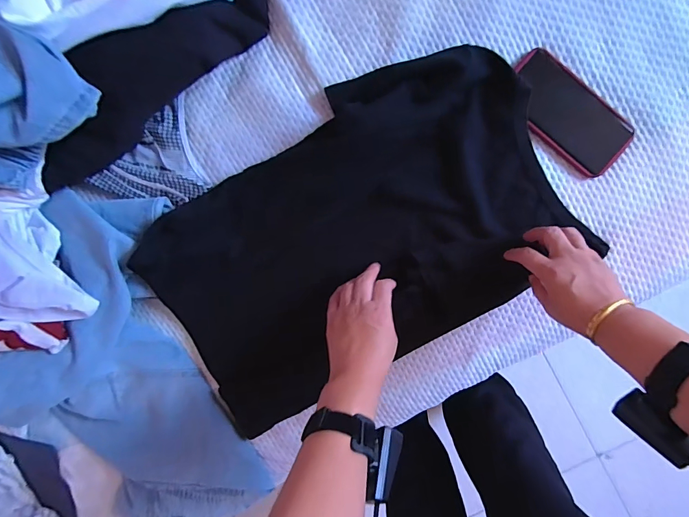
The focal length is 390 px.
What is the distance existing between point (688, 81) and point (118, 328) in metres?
0.811

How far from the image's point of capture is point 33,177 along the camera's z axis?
0.502 meters

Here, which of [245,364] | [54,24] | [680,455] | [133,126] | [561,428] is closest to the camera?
[680,455]

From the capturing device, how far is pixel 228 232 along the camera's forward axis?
55.7 centimetres

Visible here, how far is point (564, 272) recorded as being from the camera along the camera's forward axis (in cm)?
40.3

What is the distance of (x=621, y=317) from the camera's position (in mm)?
360

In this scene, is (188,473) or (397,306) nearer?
(397,306)

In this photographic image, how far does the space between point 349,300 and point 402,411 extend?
0.722ft

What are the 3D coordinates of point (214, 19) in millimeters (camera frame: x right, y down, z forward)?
(-144, -272, 465)

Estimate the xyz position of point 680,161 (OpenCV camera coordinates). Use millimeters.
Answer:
(435, -125, 460)

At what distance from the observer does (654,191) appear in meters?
0.469

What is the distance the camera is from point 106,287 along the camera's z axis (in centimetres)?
54.2

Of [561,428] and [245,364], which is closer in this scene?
[245,364]

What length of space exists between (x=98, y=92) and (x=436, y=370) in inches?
20.91

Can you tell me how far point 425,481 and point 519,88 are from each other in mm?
615

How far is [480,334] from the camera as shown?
1.748ft

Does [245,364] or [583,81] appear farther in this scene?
[245,364]

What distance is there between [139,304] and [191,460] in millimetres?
253

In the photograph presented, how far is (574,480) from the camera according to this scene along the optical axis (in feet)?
3.647

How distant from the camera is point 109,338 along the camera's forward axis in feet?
1.863

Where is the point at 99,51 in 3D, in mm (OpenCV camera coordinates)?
(-256, -220, 446)

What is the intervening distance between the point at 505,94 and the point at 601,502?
1.268m

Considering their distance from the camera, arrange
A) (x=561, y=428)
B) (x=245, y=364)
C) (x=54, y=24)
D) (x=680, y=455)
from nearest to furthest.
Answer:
(x=680, y=455), (x=54, y=24), (x=245, y=364), (x=561, y=428)
